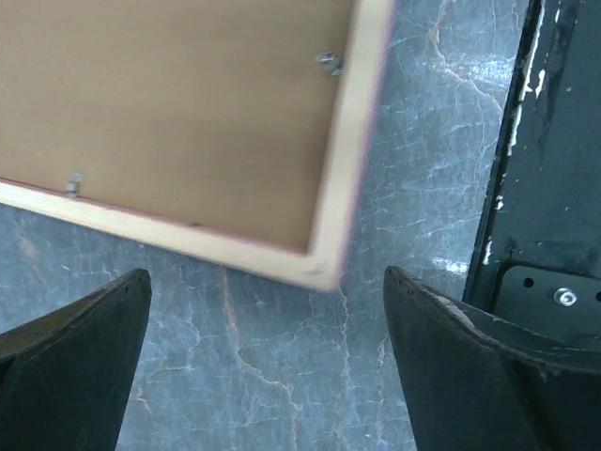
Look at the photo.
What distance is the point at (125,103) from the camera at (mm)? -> 262 mm
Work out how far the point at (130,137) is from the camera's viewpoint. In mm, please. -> 261 mm
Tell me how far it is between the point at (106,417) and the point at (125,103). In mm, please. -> 216 mm
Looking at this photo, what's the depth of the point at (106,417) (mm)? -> 104 mm
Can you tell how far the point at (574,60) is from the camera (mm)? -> 248 mm
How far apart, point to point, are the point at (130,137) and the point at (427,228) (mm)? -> 205 mm
